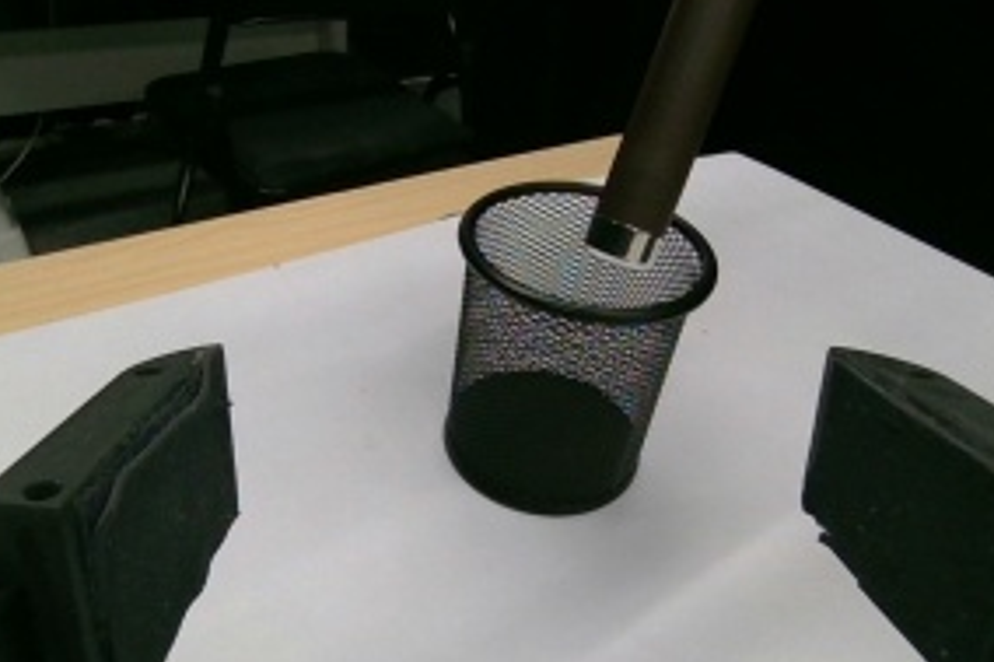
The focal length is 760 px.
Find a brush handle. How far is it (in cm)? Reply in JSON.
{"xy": [677, 89], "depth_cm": 17.4}
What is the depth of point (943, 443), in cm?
7.9
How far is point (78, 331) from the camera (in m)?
0.35
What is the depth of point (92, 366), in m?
0.34
